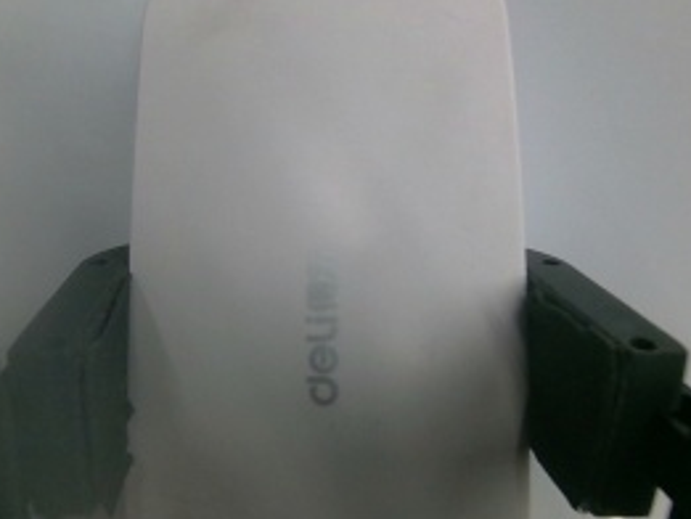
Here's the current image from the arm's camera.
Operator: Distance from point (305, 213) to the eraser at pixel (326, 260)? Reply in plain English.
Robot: Straight line: 0.8 centimeters.
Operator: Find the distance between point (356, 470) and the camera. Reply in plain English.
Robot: Somewhere near 8.2 centimeters.
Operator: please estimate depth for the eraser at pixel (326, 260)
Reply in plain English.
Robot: 8.5 centimeters, roughly.
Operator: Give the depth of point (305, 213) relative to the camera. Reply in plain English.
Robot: Close to 8.5 centimeters.
